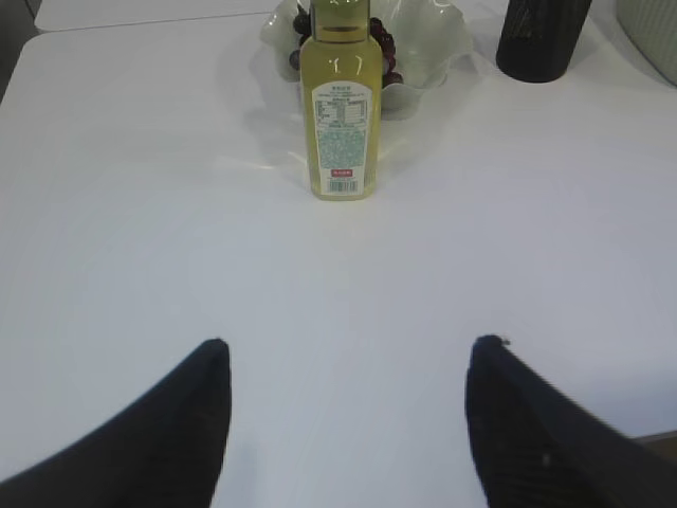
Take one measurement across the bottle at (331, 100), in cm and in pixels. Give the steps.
Physical size ≈ 5.8 cm
Endpoints: (303, 100), (381, 100)
Size in pixels = 381 − 303 = 78 px
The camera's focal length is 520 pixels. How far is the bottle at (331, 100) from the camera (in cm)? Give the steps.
Distance = focal length × physical size / size in pixels = 520 × 5.8 / 78 = 38.7 cm
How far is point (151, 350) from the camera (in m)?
0.378
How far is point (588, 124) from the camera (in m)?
0.527
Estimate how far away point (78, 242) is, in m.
0.441
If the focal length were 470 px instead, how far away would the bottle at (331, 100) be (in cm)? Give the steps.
Distance = focal length × physical size / size in pixels = 470 × 5.8 / 78 = 34.9 cm
